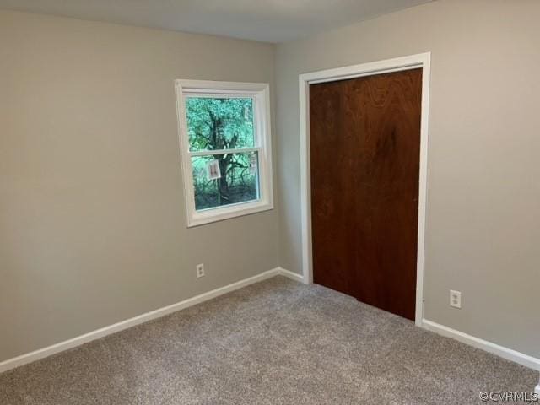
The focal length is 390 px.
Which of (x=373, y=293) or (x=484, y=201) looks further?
(x=373, y=293)

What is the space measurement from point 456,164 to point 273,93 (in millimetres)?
1788

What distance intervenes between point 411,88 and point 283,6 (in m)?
1.01

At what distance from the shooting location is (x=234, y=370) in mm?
2402

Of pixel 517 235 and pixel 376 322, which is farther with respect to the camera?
pixel 376 322

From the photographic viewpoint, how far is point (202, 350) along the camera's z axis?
2.64 meters

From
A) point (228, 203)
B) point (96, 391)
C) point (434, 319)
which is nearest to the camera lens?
point (96, 391)

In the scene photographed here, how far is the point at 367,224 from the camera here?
311 centimetres

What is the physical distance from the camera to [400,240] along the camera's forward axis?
2891mm

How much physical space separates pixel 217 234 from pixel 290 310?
0.91m

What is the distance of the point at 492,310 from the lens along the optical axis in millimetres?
2439

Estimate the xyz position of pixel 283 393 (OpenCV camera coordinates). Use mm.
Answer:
(79, 1081, 2180)

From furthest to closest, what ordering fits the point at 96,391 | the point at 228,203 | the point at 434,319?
the point at 228,203, the point at 434,319, the point at 96,391

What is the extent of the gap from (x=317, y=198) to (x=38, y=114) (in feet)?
7.29

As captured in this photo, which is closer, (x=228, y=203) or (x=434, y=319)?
(x=434, y=319)

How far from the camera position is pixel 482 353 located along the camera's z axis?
2477mm

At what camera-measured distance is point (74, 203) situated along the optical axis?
2617mm

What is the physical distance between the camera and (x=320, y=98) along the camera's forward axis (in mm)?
3268

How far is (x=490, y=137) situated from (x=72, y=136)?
263 cm

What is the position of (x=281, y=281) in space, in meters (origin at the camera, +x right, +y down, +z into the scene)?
(0.11, 0.77, 3.75)

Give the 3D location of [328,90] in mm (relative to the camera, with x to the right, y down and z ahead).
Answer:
(485, -924, 3188)

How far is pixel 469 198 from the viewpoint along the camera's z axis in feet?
7.97

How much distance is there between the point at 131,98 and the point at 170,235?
1.09 metres
